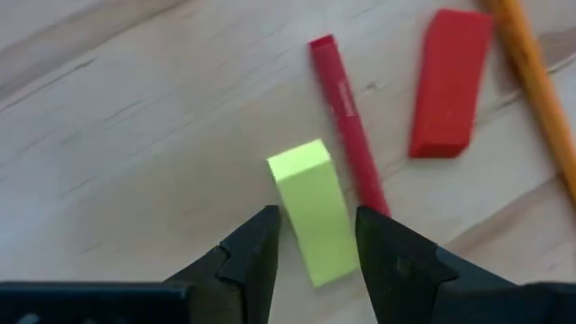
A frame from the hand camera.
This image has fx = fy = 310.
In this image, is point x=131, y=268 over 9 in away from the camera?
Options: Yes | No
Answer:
No
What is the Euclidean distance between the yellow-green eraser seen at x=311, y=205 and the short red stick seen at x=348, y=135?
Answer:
1 in
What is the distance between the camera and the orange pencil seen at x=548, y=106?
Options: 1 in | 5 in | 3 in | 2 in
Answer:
5 in
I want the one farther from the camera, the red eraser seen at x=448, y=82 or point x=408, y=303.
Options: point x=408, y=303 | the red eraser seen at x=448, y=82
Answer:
the red eraser seen at x=448, y=82
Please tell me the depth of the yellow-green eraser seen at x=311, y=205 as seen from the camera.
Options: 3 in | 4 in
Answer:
4 in
